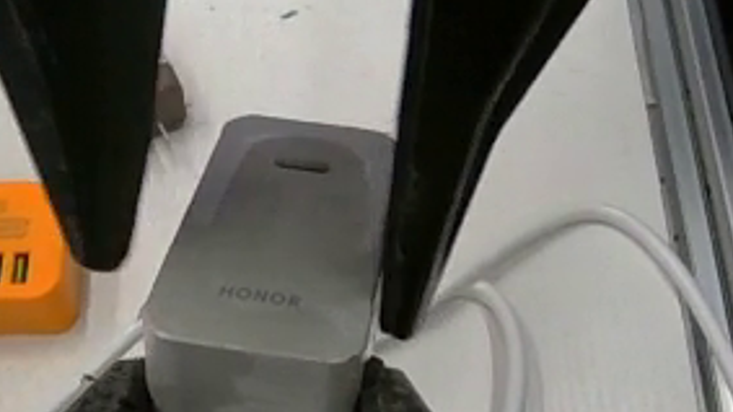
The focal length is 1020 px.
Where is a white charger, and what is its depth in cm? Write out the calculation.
Pixel: (257, 320)
Opposite edges: (147, 344), (362, 377)
Apparent size = √((362 - 147)² + (377 - 344)²) = 218 px
True size ≈ 2.7 cm
Distance from the camera = focal length · true size / apparent size = 1020 · 2.7 / 218 = 12.6 cm
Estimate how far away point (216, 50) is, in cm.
44.6
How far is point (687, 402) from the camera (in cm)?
37.0
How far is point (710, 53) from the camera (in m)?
0.443
